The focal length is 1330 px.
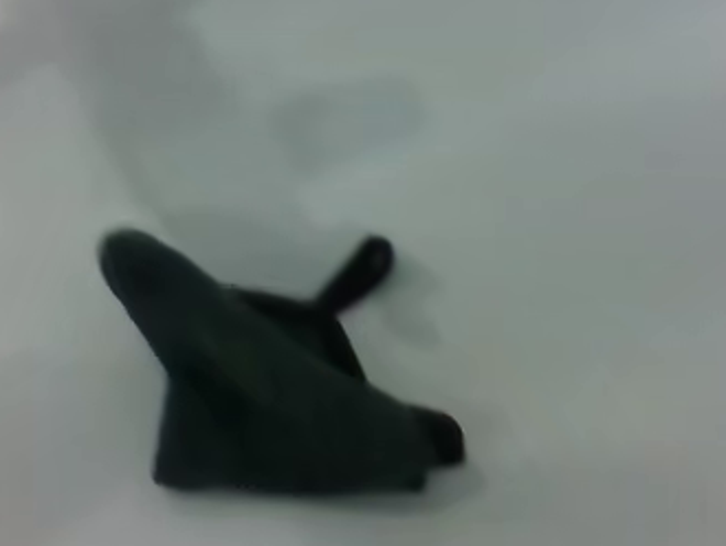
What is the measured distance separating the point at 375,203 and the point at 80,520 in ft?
0.591

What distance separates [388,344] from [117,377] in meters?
0.097

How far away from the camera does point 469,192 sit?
53.6cm

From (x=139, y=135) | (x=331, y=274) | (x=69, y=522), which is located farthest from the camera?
(x=139, y=135)

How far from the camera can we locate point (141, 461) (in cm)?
44.3

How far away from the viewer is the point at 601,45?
608mm

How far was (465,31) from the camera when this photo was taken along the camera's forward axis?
624 millimetres

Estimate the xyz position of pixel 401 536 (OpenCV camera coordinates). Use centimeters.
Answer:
(1.2, 8.2, 41.1)

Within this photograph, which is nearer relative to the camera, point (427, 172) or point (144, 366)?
point (144, 366)

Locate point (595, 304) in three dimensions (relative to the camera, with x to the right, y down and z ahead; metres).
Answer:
(0.084, 0.012, 0.482)

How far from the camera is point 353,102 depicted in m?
0.588

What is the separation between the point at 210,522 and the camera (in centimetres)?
42.1

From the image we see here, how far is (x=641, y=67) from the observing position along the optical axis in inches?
23.32

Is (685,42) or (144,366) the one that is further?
(685,42)

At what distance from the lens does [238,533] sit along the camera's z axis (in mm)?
417

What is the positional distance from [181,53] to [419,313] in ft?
0.694

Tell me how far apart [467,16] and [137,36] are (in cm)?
15.7

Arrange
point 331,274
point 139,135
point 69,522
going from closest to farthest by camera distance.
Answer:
point 69,522, point 331,274, point 139,135

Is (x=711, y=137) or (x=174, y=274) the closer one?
(x=174, y=274)

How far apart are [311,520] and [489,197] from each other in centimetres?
17.1

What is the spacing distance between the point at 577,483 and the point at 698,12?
0.288 metres

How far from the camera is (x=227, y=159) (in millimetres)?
564

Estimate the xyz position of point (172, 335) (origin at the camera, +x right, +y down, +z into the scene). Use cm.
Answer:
(-6.4, 2.1, 44.7)
